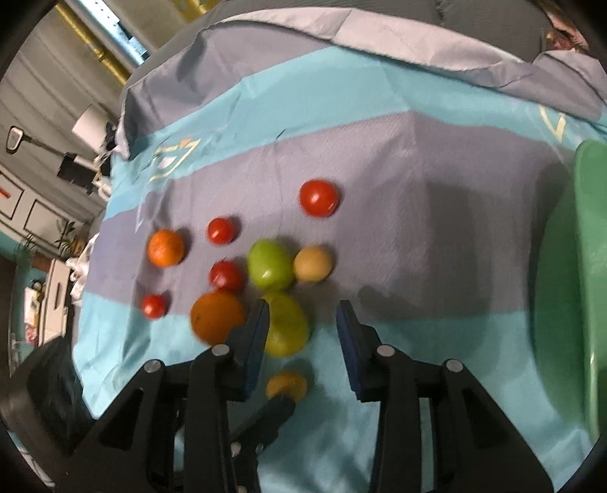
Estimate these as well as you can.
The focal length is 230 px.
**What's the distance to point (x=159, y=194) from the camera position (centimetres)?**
28.4 cm

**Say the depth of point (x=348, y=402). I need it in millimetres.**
122 mm

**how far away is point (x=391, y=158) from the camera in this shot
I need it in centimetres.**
15.8 cm

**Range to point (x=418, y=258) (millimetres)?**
121 mm

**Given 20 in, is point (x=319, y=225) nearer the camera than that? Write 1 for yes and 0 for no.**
1

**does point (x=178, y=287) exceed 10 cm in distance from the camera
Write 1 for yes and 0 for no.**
1

